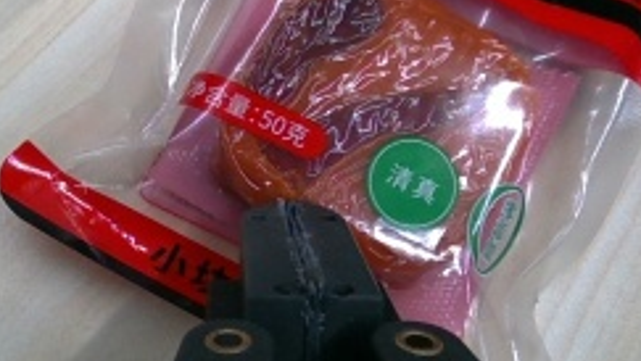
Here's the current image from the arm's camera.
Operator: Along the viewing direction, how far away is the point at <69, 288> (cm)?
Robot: Its depth is about 11.0 cm.
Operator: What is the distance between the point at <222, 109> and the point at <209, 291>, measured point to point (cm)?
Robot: Somewhere around 4.2 cm.
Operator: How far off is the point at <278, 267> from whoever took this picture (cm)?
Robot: It's 8.0 cm away.
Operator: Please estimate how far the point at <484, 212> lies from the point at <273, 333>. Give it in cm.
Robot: It's about 6.2 cm.
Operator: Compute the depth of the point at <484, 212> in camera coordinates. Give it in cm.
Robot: Looks like 12.1 cm.
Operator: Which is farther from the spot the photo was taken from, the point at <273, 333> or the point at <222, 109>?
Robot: The more distant is the point at <222, 109>.
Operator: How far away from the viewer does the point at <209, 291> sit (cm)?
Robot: Roughly 8.5 cm from the viewpoint.
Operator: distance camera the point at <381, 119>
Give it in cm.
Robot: It's about 11.6 cm away.
